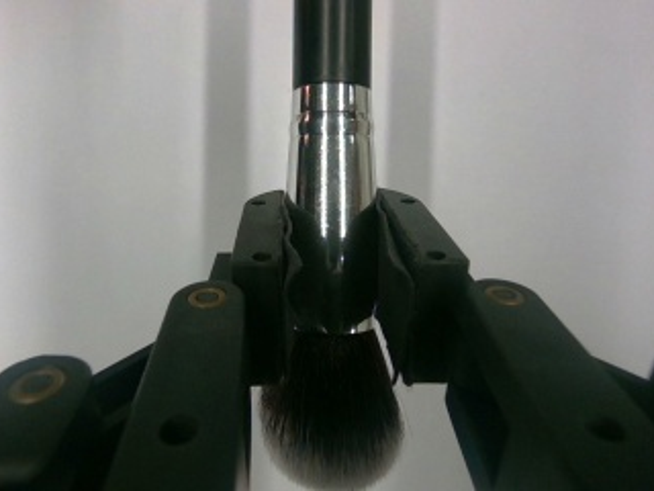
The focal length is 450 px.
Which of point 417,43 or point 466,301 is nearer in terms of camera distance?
point 466,301

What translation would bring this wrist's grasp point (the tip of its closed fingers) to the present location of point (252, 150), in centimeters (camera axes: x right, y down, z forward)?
(-3.4, -4.2, 7.2)

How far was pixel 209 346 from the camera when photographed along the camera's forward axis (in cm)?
6.3

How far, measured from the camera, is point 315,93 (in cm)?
8.3

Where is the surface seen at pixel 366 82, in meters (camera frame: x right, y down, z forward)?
(0.008, -0.031, 0.086)

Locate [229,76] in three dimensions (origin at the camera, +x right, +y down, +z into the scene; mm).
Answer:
(-40, -70, 181)

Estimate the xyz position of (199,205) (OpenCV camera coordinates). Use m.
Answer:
(-0.054, -0.017, 0.183)

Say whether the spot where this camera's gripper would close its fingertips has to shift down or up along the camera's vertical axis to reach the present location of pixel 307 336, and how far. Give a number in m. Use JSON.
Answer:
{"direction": "down", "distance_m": 0.017}

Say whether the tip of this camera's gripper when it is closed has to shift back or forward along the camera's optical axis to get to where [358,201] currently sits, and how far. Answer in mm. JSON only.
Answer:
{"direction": "back", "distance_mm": 21}

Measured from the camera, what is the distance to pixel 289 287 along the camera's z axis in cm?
8.1

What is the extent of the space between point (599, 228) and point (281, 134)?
14.4 cm

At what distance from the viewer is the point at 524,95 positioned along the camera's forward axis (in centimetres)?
19.3

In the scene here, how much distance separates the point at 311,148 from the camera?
86 mm

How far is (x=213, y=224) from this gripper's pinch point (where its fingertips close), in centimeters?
8.8

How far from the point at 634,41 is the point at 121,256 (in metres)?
0.236

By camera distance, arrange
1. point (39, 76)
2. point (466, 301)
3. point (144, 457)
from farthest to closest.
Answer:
point (39, 76)
point (466, 301)
point (144, 457)

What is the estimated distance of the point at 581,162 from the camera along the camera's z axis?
7.76 inches

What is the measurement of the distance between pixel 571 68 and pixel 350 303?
0.165 meters

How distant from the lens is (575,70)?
0.640ft

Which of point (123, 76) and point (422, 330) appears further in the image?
point (123, 76)

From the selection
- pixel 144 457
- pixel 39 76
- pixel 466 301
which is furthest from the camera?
pixel 39 76

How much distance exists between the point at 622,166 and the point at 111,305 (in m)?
0.227

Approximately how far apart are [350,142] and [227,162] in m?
0.109

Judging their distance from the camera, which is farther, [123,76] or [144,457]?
[123,76]

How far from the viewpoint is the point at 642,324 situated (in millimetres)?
203

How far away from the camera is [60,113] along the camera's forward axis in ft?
0.576

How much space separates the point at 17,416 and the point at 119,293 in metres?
0.138
